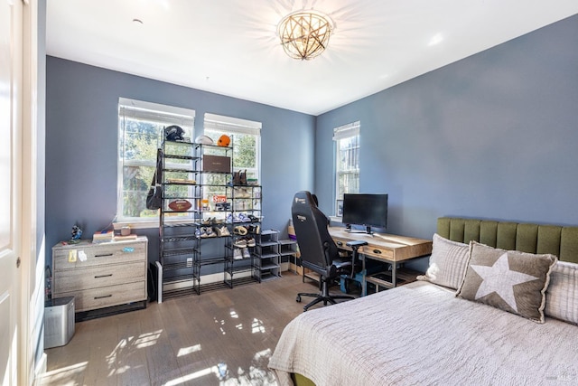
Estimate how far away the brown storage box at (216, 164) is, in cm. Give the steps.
Endpoints: (202, 163), (231, 165)
True size ≈ 37.5 cm
Size in pixels = √((231 − 202)² + (165 − 163)²) = 29 px
Focal length ≈ 260 px
Distance from the camera = focal length × true size / size in pixels = 260 × 37.5 / 29 = 336.2 cm
